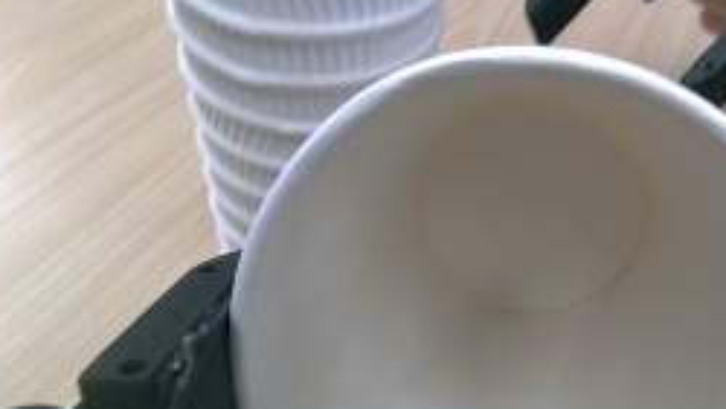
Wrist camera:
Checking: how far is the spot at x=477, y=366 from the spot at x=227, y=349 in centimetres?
roughly 5 centimetres
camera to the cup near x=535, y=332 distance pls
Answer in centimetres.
roughly 12 centimetres
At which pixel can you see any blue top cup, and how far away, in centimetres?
no blue top cup visible
